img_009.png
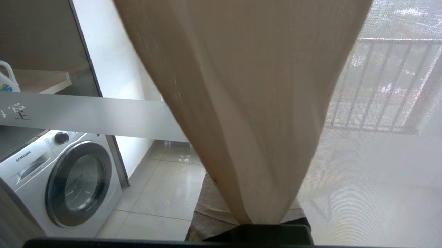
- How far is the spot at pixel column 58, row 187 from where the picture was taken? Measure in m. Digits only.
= 1.13
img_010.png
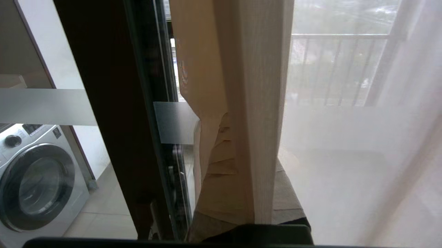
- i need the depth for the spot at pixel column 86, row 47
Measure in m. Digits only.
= 0.29
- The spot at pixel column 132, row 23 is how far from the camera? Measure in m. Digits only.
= 0.28
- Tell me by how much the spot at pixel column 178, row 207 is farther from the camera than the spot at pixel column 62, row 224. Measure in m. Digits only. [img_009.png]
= 0.51
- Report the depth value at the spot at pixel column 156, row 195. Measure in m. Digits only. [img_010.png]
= 0.43
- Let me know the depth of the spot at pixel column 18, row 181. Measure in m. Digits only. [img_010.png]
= 1.13
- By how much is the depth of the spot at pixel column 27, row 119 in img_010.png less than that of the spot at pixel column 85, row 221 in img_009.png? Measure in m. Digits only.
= 0.90
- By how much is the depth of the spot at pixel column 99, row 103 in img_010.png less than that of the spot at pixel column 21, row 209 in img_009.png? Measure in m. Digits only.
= 0.65
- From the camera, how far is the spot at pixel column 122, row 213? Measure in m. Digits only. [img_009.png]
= 1.64
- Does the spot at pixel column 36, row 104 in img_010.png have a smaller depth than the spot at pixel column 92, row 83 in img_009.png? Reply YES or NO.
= YES
